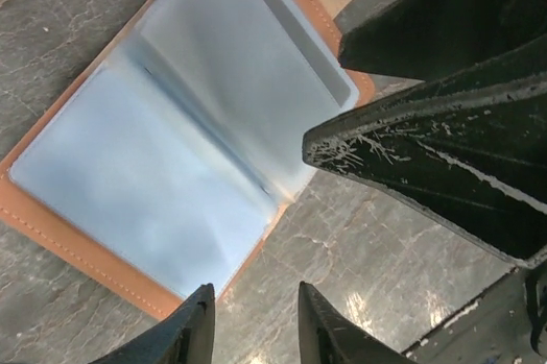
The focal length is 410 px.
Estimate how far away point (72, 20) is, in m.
0.15
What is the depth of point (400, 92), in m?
0.12
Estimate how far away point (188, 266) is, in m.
0.18
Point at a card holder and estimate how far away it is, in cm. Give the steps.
Location: (156, 176)
Edges: (97, 59), (281, 213)
Size in the image = √((281 − 97)² + (213 − 59)²) = 240 px
Physical size ≈ 10.3 cm
Depth = focal length × physical size / size in the image = 410 × 10.3 / 240 = 17.6 cm
